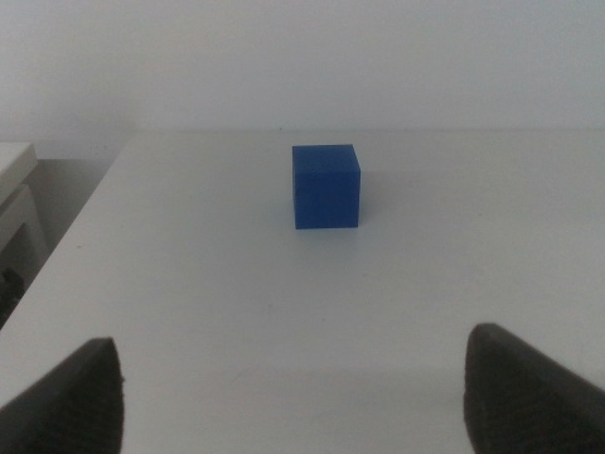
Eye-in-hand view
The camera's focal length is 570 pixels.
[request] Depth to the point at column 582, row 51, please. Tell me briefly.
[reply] The camera sees the point at column 582, row 51 at a depth of 575 millimetres.
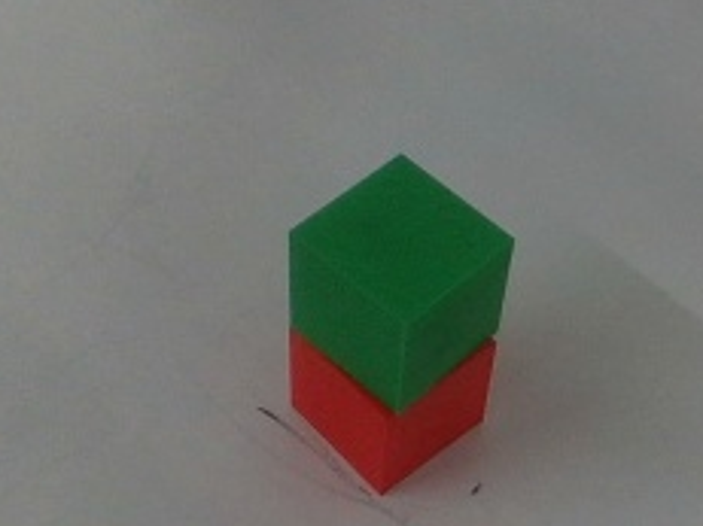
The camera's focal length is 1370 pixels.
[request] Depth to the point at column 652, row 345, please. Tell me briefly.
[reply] The camera sees the point at column 652, row 345 at a depth of 527 millimetres.
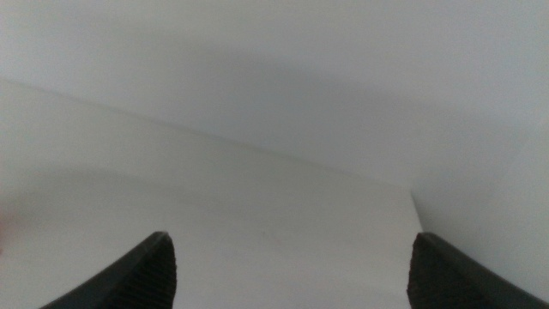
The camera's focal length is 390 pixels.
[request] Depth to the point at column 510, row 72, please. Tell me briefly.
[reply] The camera sees the point at column 510, row 72 at a depth of 570 millimetres.
